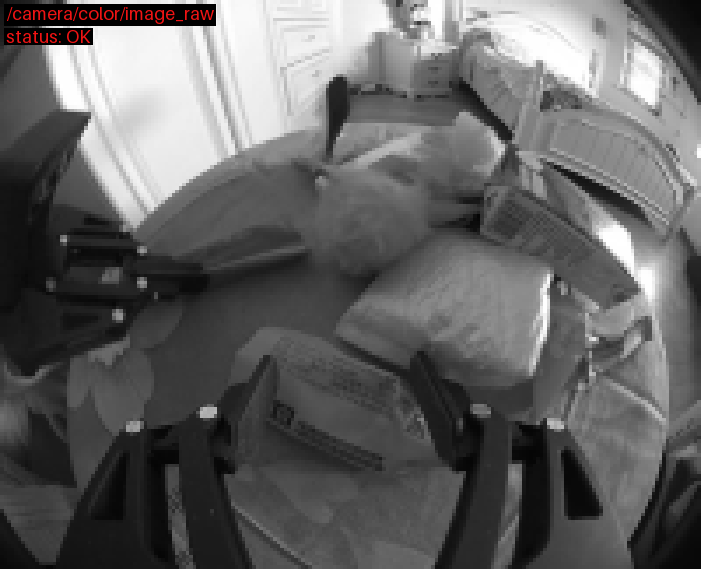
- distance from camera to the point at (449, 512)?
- 9.1cm
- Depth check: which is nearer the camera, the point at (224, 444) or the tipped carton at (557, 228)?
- the point at (224, 444)
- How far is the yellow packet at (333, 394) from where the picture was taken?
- 11.1cm
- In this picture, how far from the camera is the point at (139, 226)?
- 21.6cm
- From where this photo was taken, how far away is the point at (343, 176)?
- 13.5cm
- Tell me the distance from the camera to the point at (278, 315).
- 15.9cm
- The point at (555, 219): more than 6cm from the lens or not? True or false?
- true
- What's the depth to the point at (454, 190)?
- 14.3cm
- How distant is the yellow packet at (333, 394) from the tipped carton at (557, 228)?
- 13.1cm
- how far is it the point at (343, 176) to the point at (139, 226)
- 22.9cm
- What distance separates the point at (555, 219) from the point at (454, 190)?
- 6.5cm
